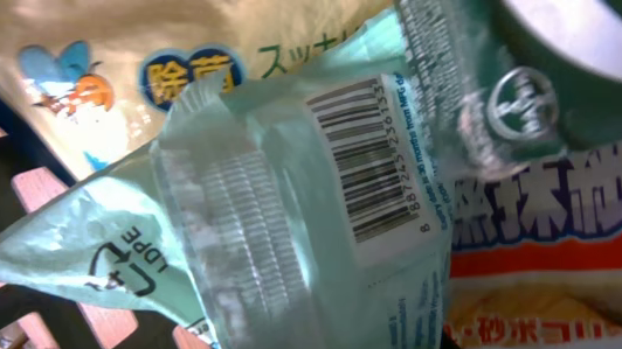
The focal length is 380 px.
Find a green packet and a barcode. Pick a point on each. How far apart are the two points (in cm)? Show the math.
Green packet: pixel (283, 197), depth ~ 6.0 cm
Barcode: pixel (351, 111), depth ~ 6.6 cm
Gap across the image ~ 1.9 cm
Depth gap = 6.6 - 6.0 = 0.6 cm
Distance = sqrt(gap across the image**2 + depth gap**2) = sqrt(1.9**2 + 0.6**2) = 2.0 cm
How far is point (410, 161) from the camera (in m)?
0.069
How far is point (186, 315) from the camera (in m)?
0.064
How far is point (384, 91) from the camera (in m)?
0.068
